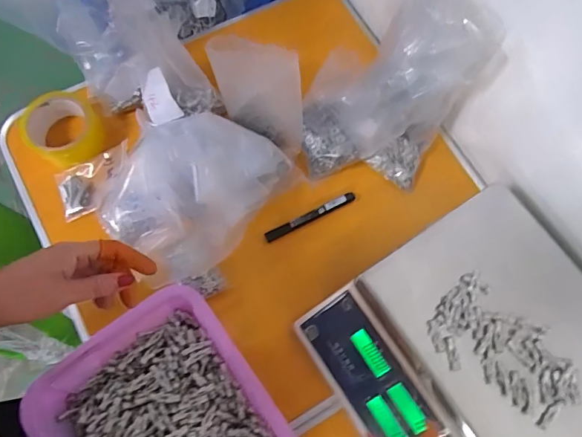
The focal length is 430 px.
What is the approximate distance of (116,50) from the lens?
0.596 m

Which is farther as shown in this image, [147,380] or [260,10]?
[260,10]

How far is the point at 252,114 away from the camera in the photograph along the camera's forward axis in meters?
0.630

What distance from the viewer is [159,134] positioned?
21.12 inches

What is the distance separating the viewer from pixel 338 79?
579 mm

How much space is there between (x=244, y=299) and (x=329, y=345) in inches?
5.56

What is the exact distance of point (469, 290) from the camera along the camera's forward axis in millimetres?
474

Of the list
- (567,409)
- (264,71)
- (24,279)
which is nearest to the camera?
(24,279)

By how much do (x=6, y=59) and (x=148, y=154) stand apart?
4.280 feet

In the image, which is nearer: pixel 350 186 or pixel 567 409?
pixel 567 409

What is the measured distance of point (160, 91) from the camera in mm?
606

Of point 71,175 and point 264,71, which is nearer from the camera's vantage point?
point 264,71

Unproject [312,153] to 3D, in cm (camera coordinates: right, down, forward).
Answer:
(3.1, -9.4, 61.8)

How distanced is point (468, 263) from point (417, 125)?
0.225m

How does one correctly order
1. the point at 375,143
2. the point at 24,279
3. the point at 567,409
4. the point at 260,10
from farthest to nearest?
the point at 260,10 > the point at 375,143 > the point at 567,409 > the point at 24,279

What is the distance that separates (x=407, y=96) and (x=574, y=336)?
351 mm

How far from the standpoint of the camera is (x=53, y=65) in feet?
4.870

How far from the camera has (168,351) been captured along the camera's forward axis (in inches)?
20.35

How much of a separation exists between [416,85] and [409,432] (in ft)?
1.411

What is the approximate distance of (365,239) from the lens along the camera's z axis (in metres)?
0.621

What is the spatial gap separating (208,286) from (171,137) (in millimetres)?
198

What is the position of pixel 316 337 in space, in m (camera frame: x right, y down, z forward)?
(0.033, 0.150, 0.540)

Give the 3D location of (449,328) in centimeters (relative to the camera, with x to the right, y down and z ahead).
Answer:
(17.6, 12.1, 46.8)
